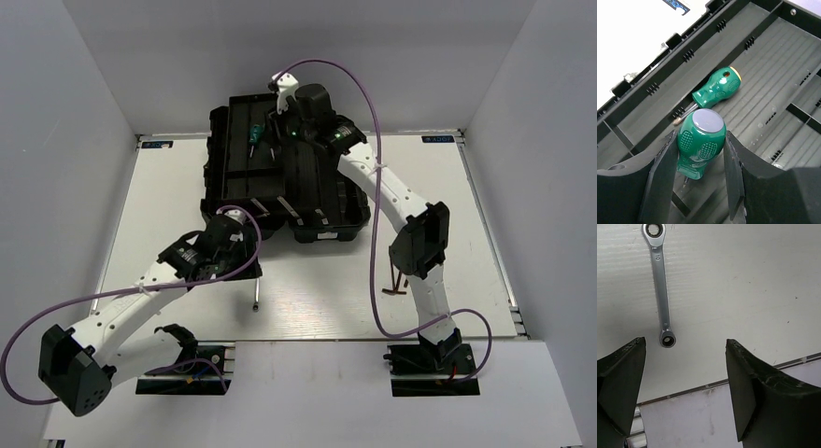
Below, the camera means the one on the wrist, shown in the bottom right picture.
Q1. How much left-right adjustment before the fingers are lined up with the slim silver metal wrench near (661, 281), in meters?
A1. Just about 0.028 meters to the left.

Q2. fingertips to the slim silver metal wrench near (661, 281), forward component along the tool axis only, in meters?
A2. 0.097 meters ahead.

